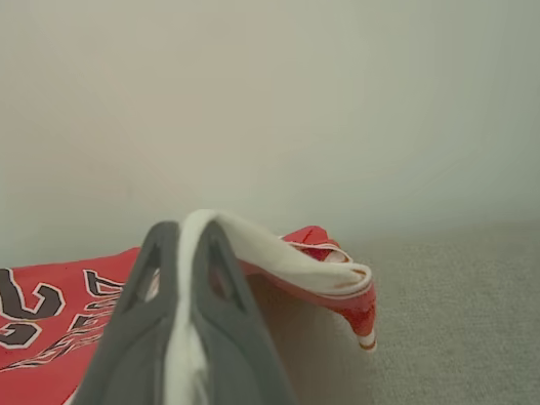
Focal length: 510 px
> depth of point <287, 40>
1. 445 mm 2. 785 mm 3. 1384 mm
1.
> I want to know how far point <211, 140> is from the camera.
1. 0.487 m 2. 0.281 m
1.
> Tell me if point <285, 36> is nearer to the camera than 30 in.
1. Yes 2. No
1.
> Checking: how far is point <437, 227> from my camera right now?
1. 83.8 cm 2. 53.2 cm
2.
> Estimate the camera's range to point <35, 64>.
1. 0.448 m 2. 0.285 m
1.
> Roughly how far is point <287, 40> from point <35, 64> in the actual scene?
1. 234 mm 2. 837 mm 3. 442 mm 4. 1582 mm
1.
